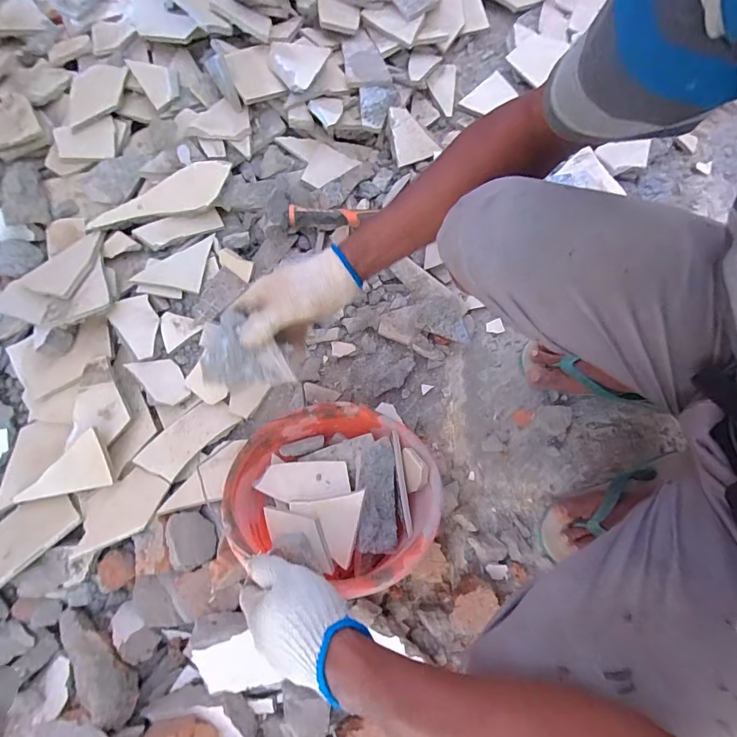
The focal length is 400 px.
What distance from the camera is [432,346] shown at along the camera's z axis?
2.246 feet

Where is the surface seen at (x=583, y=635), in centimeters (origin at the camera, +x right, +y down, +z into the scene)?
(16.1, 20.0, 30.1)

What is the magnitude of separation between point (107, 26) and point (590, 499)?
3.507ft

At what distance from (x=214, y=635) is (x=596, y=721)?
1.473 ft

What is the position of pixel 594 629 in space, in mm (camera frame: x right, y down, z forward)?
(171, 197, 303)

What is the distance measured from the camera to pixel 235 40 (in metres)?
0.665

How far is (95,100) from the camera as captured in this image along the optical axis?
0.644 meters

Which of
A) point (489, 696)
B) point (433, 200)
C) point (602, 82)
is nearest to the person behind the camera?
point (489, 696)

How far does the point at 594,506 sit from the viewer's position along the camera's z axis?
601 mm

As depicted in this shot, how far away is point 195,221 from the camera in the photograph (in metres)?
0.679

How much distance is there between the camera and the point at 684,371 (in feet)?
1.306

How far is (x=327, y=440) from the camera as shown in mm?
569

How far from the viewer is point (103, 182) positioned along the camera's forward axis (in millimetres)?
638

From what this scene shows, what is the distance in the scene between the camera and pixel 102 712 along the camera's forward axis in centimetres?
44.9

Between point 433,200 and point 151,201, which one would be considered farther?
point 151,201

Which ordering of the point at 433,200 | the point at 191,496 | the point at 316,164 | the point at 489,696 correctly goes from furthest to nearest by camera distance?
1. the point at 316,164
2. the point at 191,496
3. the point at 433,200
4. the point at 489,696

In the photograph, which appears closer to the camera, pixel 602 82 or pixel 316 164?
pixel 602 82

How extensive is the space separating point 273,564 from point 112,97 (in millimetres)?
746

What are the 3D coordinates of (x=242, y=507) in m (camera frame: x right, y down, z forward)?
(-0.153, 0.168, 0.486)

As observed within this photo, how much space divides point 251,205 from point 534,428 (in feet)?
2.025

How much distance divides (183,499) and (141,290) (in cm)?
33.4

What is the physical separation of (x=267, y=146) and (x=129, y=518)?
630 mm

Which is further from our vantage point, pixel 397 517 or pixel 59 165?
pixel 59 165
